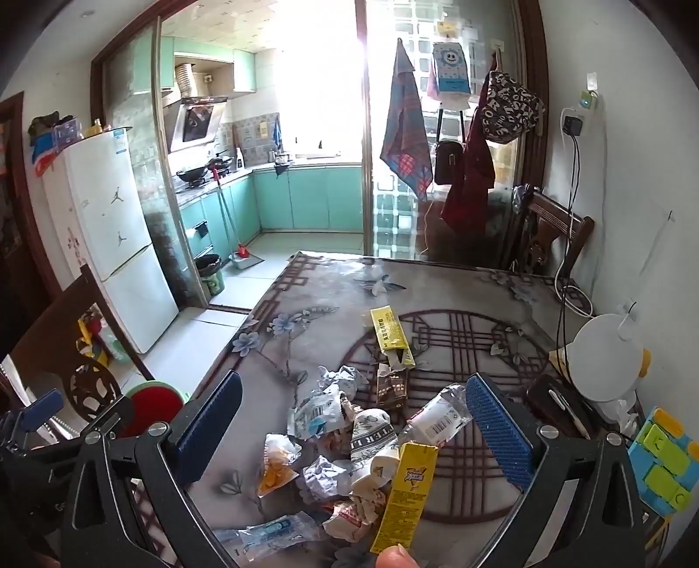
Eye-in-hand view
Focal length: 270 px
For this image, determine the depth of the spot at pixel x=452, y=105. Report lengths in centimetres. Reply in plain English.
78.0 cm, roughly.
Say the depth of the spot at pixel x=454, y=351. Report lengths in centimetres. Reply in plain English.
47.3 cm or so.
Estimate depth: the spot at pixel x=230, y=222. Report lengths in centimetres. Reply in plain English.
It's about 219.8 cm away.
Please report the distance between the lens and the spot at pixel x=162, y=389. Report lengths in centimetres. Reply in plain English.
Estimated at 50.1 cm.
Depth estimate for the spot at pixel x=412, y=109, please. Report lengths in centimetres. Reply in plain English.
Close to 86.1 cm.
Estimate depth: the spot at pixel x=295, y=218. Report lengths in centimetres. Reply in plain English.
Depth: 282.6 cm.
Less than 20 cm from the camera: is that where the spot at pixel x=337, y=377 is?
no
